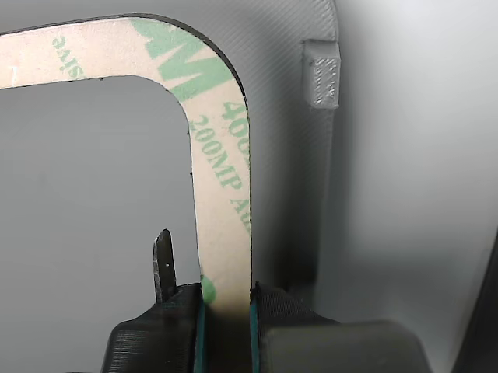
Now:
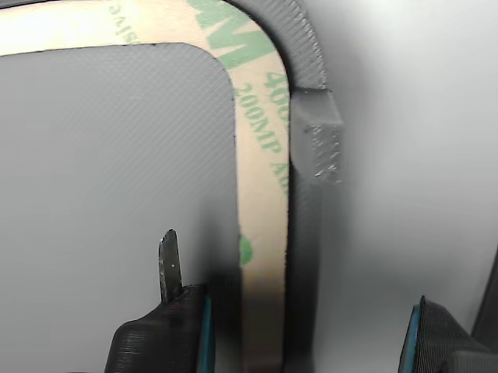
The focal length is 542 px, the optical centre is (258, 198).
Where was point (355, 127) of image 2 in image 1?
[371, 93]
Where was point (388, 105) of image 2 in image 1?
[401, 75]
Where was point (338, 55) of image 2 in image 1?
[357, 29]
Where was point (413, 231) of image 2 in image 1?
[423, 194]
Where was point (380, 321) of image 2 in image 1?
[392, 282]
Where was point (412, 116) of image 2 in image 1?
[422, 86]
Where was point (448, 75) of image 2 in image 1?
[454, 52]
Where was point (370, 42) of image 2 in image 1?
[385, 19]
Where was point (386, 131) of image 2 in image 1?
[399, 99]
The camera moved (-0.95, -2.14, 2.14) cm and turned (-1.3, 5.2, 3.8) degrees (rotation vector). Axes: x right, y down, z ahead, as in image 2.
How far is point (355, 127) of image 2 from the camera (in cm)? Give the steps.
Match in image 1: (371, 93)
Lens distortion: too large to triangulate
Estimated depth: about 16.7 cm
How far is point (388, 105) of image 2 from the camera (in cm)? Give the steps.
Match in image 1: (401, 75)
Lens distortion: too large to triangulate
Estimated depth: about 16.3 cm
